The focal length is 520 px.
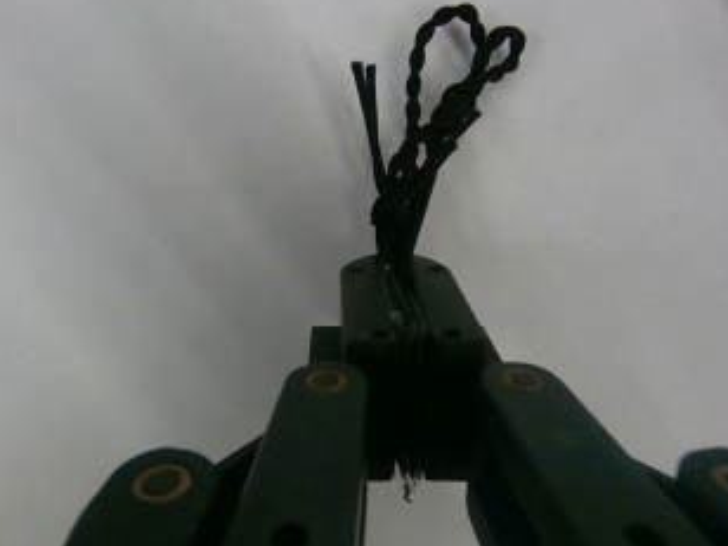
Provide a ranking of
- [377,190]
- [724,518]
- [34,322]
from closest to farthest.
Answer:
1. [724,518]
2. [377,190]
3. [34,322]

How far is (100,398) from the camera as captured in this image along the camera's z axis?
0.443 feet

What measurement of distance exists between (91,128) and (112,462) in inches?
3.50

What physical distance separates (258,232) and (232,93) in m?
0.032

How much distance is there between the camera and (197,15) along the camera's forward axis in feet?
0.369

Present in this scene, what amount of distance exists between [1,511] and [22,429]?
29 mm

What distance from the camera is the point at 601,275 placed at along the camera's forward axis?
0.121m

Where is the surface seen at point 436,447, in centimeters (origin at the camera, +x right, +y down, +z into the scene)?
(1.1, 2.7, 8.0)

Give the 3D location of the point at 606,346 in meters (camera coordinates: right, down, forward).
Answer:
(0.058, 0.017, 0.124)

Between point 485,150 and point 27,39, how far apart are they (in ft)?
0.357

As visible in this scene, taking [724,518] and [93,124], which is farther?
[93,124]

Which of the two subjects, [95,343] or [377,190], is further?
[95,343]

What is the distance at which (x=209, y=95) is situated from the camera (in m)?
0.116

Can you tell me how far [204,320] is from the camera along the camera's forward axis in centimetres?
12.8

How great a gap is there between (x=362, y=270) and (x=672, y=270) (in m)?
0.074

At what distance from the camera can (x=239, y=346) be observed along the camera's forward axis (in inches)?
5.10

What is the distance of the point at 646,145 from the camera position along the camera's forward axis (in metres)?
0.114

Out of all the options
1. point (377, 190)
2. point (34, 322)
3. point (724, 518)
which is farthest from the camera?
point (34, 322)

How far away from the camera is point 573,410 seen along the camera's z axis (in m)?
0.066

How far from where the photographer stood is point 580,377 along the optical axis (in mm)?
126

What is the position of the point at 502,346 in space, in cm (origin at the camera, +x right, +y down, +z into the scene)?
(3.3, 1.8, 12.6)

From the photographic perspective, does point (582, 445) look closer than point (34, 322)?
Yes
